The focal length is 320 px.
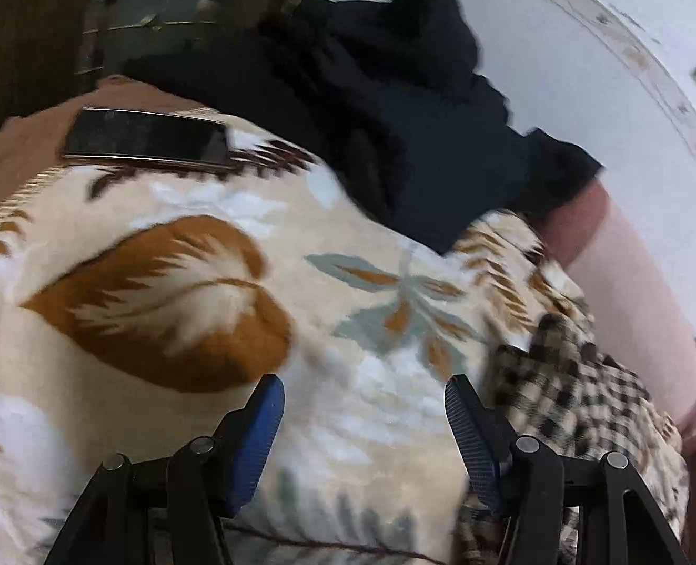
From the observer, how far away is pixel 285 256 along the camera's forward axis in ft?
0.725

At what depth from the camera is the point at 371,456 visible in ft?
0.530

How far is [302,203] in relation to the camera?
268 mm

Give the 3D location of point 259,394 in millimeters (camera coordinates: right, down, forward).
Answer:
(-29, 36, 99)

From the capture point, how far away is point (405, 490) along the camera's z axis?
153mm

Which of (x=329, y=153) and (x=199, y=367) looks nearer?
(x=199, y=367)

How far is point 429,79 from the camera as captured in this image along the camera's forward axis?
31.1 cm

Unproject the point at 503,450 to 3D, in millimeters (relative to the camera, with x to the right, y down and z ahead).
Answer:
(40, 43, 68)

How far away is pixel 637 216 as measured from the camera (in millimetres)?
570

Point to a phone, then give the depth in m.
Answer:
[148, 141], 0.210 m

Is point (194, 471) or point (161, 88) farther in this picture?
point (161, 88)

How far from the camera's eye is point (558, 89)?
541 mm

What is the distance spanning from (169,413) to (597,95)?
91.9 cm

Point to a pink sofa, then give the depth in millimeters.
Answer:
(636, 280), 447 millimeters

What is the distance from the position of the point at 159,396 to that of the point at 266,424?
72 mm

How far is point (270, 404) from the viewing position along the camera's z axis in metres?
0.099

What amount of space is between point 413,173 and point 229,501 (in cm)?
27.8

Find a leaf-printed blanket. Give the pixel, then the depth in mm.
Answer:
[200, 312], 159 mm

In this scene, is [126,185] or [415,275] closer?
[126,185]

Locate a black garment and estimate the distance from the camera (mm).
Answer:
(395, 118), 268 mm

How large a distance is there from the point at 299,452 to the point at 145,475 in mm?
93
